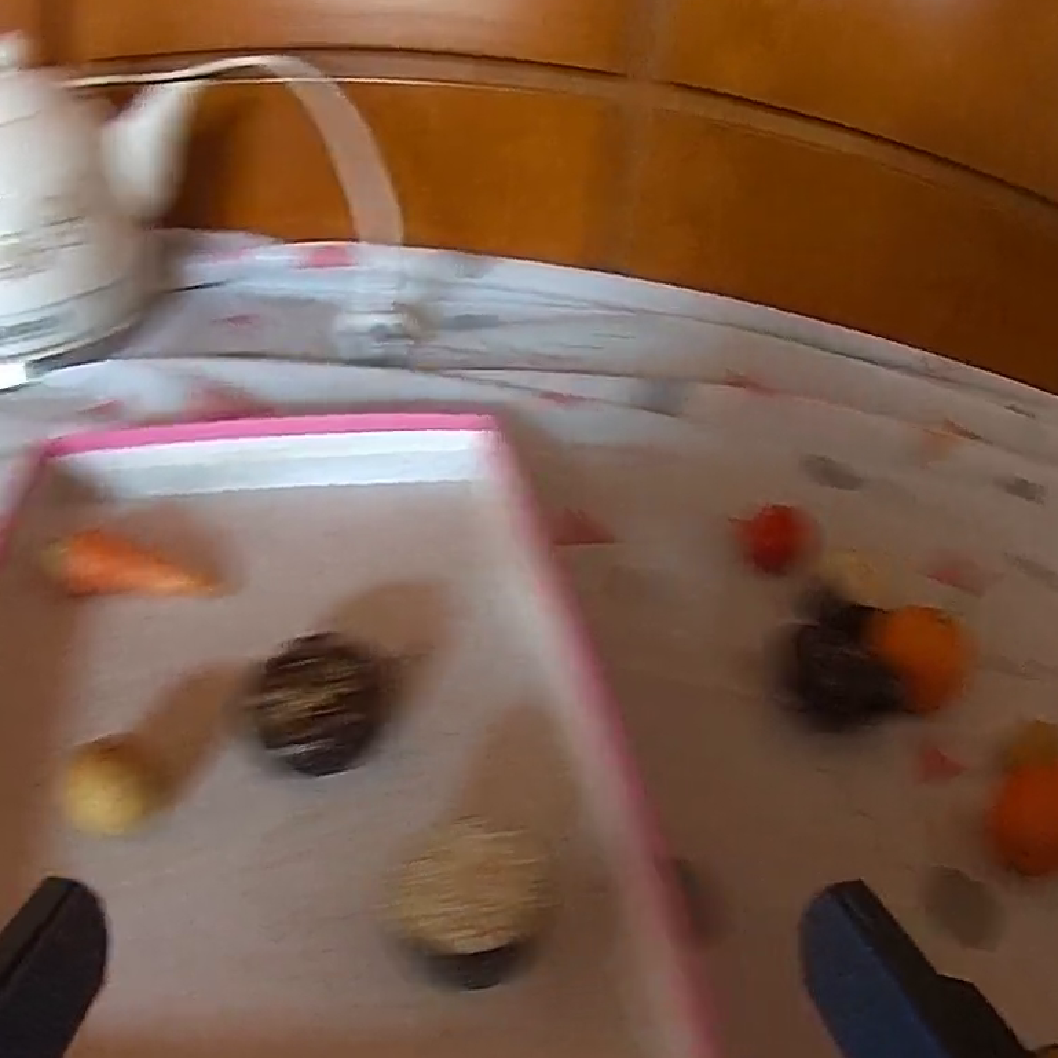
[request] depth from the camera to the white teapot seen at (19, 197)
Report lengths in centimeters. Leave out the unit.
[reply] 34.7
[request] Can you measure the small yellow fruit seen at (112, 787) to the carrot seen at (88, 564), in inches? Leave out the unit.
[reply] 4.1
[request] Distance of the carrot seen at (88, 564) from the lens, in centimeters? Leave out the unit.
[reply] 27.4
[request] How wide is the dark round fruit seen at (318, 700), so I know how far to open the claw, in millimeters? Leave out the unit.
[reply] 38
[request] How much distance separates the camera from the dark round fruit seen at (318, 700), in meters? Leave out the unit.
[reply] 0.227
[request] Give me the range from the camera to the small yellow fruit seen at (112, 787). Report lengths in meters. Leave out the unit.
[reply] 0.202
